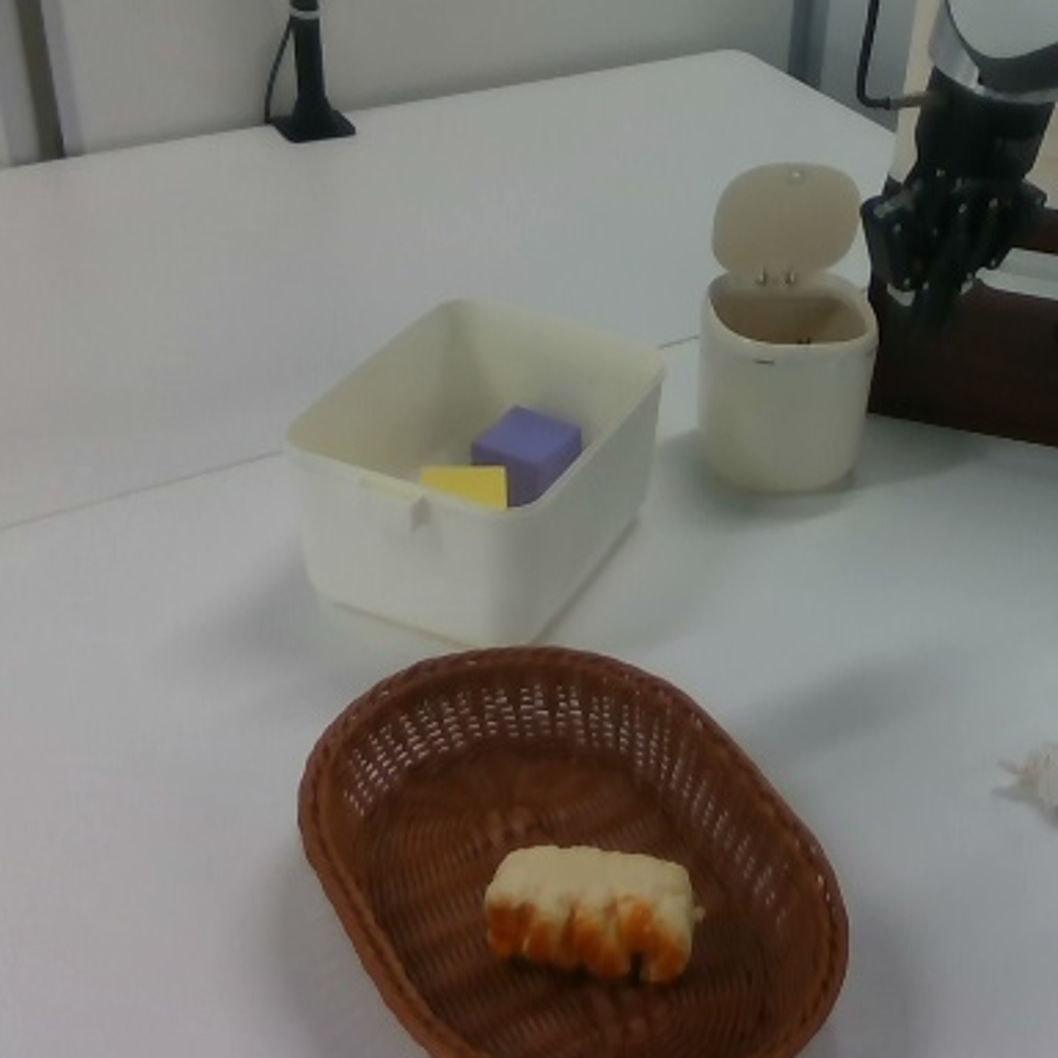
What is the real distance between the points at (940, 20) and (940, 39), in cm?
1.1
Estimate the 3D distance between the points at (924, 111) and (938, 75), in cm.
2.5
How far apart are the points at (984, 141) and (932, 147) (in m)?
0.03
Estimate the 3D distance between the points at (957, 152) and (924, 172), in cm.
2.7
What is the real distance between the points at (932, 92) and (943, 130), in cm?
2.3
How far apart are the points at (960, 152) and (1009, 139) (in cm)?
2.9
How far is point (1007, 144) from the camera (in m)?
0.96
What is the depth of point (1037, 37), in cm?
77.7
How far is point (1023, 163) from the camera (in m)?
0.98
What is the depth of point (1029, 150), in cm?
97.2
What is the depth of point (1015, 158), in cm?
96.9
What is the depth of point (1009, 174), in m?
0.97
